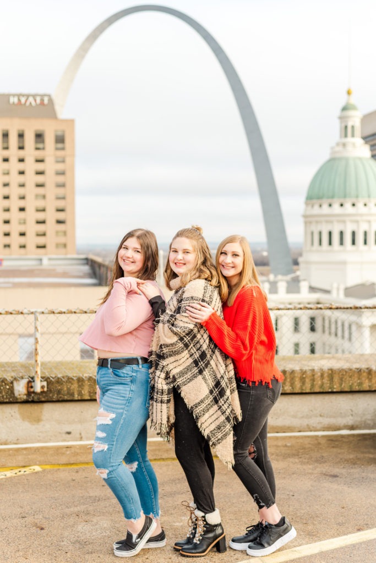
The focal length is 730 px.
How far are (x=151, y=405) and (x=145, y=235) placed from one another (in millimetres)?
940

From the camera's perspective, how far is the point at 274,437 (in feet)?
20.6

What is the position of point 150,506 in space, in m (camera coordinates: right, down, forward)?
(-0.21, 1.28, 4.18)

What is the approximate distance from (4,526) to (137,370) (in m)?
1.36

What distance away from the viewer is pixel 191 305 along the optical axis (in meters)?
3.85

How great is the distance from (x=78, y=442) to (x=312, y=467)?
1.93m

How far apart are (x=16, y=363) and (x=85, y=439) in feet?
3.07

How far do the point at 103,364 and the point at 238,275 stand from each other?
35.1 inches

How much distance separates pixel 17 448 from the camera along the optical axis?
5.99m

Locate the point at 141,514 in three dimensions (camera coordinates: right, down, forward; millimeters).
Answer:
(-257, 1285, 4039)

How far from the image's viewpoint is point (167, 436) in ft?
13.0

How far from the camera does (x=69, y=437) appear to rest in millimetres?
6125

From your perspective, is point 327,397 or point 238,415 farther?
point 327,397

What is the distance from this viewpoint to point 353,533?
4.26 m

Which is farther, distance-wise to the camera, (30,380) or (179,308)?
(30,380)

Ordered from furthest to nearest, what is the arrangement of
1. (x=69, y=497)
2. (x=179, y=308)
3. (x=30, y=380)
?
1. (x=30, y=380)
2. (x=69, y=497)
3. (x=179, y=308)

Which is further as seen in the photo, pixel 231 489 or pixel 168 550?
pixel 231 489

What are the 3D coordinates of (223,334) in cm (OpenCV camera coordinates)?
(18, 28, 385)

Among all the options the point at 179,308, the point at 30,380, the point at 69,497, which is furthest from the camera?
the point at 30,380

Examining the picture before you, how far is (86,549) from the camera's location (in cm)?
408

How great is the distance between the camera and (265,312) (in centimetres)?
404

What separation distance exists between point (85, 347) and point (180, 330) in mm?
13706

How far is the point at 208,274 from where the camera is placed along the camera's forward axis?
4012 mm
